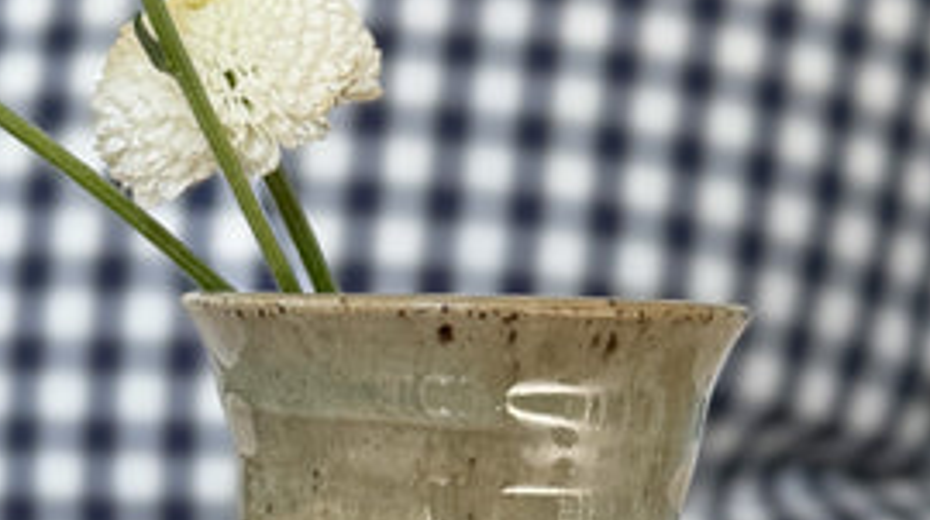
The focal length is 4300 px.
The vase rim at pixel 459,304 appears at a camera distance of 59.3 cm.
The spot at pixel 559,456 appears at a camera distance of 60.5 cm.
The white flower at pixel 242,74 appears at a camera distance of 60.7 cm.
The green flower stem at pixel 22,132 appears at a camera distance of 58.6 cm.
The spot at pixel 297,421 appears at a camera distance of 61.1 cm.
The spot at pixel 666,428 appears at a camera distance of 61.9 cm.
